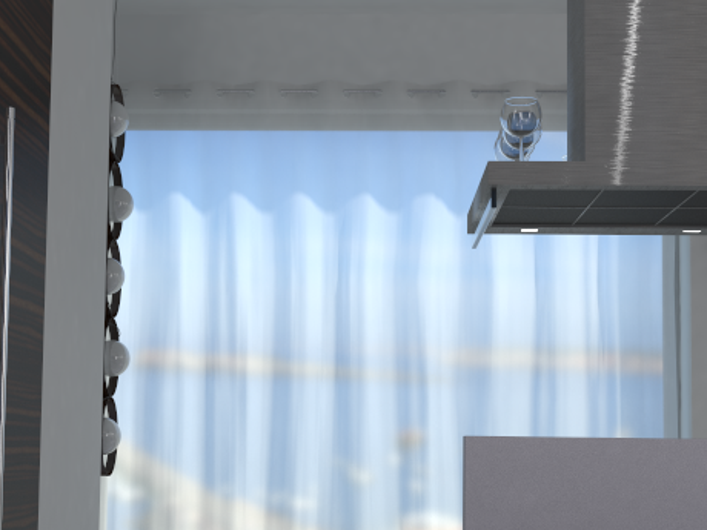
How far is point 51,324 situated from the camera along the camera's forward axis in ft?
13.0

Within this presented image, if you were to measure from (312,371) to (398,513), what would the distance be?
2.72 ft

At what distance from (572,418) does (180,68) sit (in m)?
2.69

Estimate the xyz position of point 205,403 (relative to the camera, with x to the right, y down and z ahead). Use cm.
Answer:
(-74, 69, 676)

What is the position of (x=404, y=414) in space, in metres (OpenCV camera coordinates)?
(0.26, 0.74, 6.76)

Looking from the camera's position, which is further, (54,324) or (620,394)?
(620,394)

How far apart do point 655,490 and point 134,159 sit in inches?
153

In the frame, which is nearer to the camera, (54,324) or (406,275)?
(54,324)

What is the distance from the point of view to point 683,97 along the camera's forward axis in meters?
4.02

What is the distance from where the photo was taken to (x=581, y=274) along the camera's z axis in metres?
6.83

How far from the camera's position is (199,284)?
270 inches

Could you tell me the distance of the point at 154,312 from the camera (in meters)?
6.86

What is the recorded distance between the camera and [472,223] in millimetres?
4668

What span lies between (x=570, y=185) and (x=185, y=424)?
10.9ft

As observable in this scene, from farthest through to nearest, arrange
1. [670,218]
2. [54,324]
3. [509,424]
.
[509,424] → [670,218] → [54,324]

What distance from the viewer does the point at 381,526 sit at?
6687mm

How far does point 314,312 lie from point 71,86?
2829 millimetres

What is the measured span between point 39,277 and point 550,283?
12.4 ft

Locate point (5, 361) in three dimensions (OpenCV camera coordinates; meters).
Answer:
(-0.79, 0.22, 3.06)

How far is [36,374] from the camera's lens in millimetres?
3524

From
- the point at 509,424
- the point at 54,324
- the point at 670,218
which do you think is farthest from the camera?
the point at 509,424

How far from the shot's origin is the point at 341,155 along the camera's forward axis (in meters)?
6.94

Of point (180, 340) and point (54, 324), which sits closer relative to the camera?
point (54, 324)
